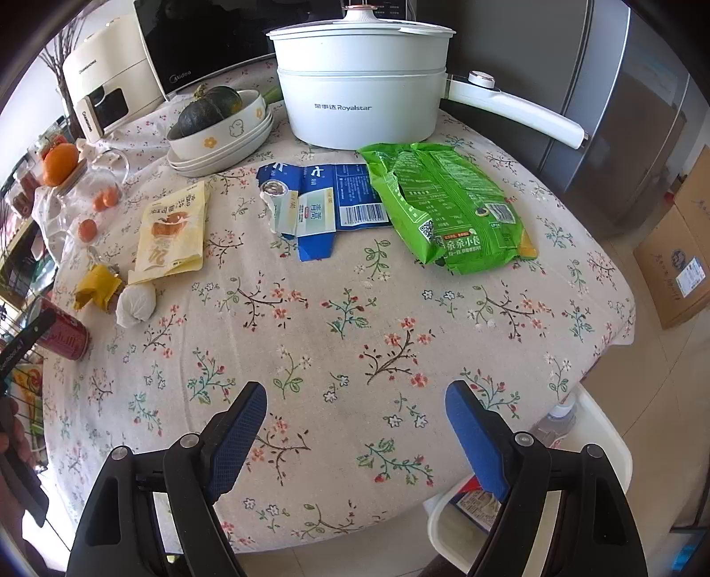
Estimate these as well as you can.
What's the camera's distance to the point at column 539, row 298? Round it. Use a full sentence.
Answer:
Looking through the camera, the point at column 539, row 298 is about 21 cm away.
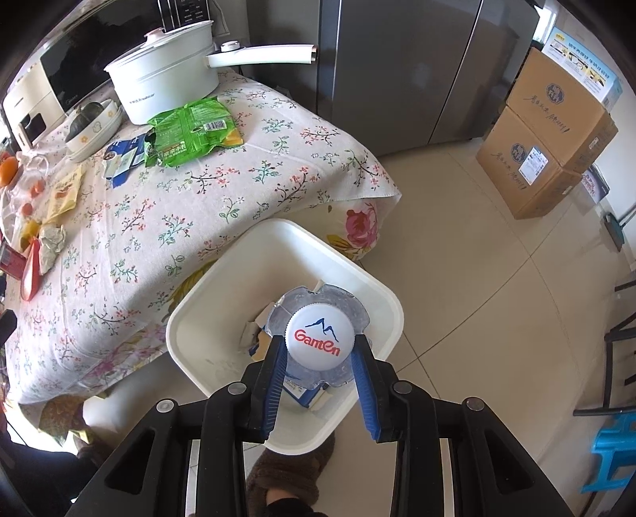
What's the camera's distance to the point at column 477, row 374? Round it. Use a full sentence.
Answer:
Looking through the camera, the point at column 477, row 374 is about 49 cm away.
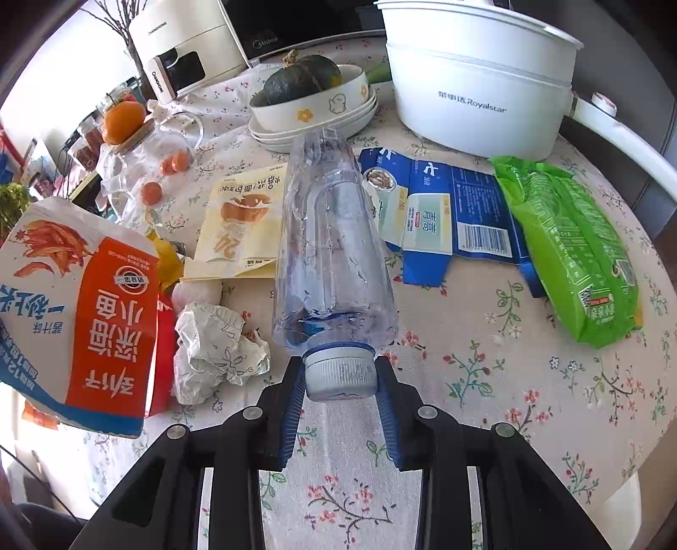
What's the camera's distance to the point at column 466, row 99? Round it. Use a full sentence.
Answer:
Looking through the camera, the point at column 466, row 99 is about 16 cm away.
